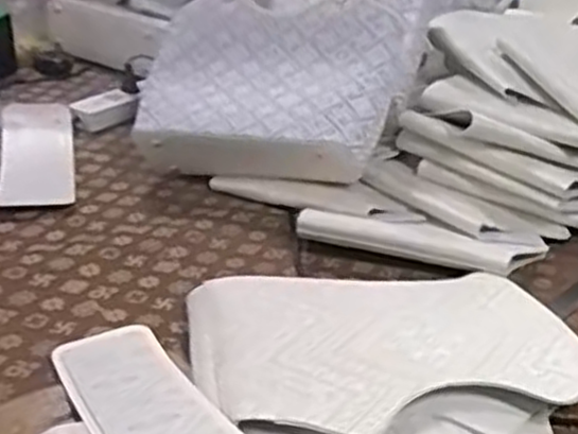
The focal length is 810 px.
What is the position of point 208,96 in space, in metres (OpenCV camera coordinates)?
(-0.094, -0.150, 1.058)

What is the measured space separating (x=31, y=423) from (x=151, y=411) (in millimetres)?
110

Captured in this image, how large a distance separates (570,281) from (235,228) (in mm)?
383

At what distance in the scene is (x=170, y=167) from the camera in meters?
1.041

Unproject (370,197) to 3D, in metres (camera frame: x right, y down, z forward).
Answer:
(0.105, -0.023, 1.000)

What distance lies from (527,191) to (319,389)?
44.7cm

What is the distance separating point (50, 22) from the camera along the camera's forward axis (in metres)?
1.427

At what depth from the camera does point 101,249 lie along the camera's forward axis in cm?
89.9

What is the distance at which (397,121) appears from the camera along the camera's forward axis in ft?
3.353

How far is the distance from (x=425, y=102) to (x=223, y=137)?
28.5 centimetres

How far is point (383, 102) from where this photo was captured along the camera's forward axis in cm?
98.4

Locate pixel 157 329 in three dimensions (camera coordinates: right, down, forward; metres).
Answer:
(-0.118, 0.106, 0.770)

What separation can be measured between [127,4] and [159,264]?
0.774 m

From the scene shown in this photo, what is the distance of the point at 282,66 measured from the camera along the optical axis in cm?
104.7

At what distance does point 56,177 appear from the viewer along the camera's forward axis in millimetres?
1046

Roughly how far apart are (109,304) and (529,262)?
17.73 inches

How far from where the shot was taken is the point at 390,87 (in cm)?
101.2

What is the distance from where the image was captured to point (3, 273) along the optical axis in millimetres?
857
